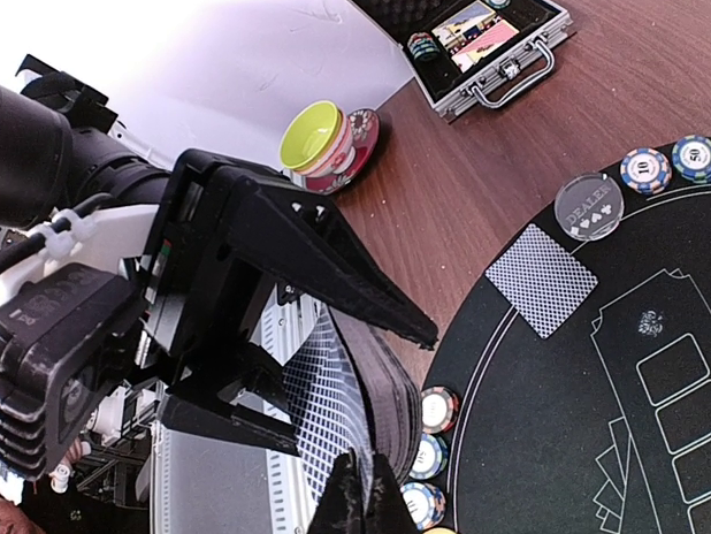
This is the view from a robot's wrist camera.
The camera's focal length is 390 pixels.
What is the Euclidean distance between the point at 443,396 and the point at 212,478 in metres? Just about 0.412 m.
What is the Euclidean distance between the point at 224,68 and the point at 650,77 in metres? Just about 0.595 m.
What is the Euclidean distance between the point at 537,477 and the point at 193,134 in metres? Just about 0.710 m.
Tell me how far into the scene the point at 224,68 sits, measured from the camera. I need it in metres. It's roughly 0.561 m from the lens.
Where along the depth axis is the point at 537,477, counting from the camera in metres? Looks like 0.230 m.
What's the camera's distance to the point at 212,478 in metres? The camera is 0.505 m from the point at 212,478.
